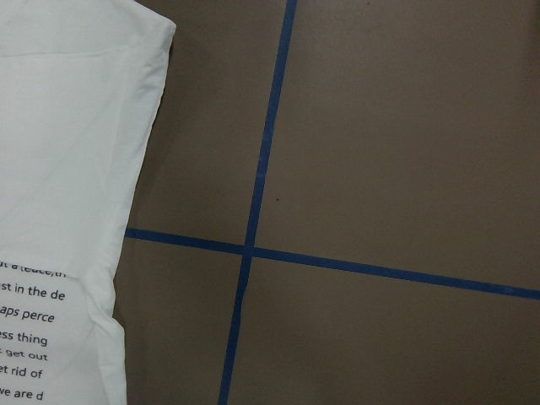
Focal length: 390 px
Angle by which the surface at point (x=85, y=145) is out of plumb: 86°
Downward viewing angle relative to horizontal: 86°
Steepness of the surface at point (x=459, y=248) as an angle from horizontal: 0°
